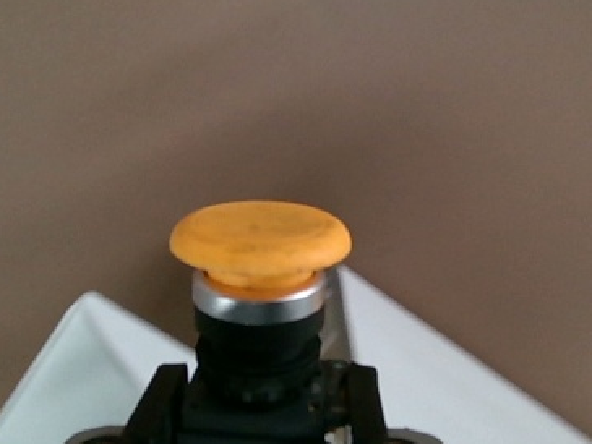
Depth-wise, pixel column 523, row 185 exceeds the button at column 258, row 240 by 34.6 centimetres.
Between pixel column 433, row 235 and pixel column 208, row 281, the greater distance from the camera belongs to pixel column 433, row 235.
The z-distance from the camera to pixel column 406, row 354 is 43.5 centimetres.
Of pixel column 187, row 68 and pixel column 263, row 405, the shallower in depth is pixel column 263, row 405.
